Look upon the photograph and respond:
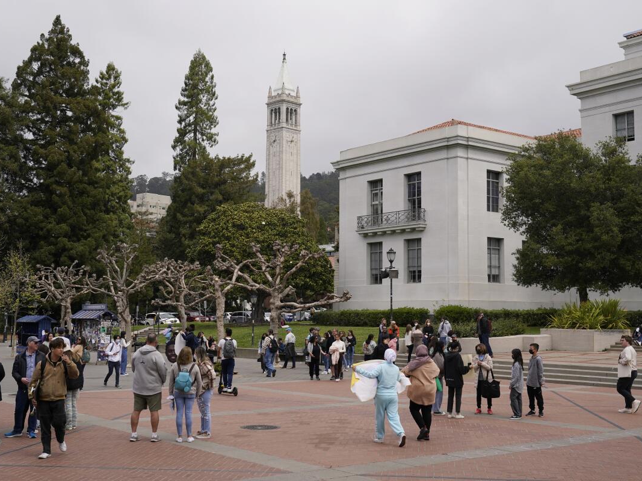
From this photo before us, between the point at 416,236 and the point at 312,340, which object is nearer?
the point at 312,340

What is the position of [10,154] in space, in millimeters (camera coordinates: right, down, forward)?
(-20467, -5690, 46788)

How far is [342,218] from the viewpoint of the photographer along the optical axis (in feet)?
158

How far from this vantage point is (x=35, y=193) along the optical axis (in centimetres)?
4752

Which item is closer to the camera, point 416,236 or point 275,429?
point 275,429

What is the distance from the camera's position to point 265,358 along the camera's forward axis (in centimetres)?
2425

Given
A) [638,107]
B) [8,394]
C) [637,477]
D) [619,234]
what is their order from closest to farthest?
[637,477], [8,394], [619,234], [638,107]

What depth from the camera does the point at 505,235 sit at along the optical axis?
4323cm

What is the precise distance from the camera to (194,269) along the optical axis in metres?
44.2

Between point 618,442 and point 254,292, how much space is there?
42.7 metres

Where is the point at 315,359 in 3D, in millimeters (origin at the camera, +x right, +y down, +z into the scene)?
(-179, 3934, 23468)

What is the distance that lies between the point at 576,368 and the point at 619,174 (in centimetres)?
1276

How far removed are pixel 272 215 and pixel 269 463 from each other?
42.3m

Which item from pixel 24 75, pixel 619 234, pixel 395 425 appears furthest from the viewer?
pixel 24 75

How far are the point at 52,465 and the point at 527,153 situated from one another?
31996 millimetres

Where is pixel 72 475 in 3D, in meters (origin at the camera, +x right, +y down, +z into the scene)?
(-3.12, 2.95, 8.92)

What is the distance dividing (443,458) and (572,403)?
791 centimetres

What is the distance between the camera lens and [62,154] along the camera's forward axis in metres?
47.7

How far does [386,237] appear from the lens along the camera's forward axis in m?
44.9

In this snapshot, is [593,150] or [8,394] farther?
[593,150]

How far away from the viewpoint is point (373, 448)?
35.6 feet

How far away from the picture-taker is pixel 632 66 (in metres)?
37.9

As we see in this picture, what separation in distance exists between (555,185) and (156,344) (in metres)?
25.4
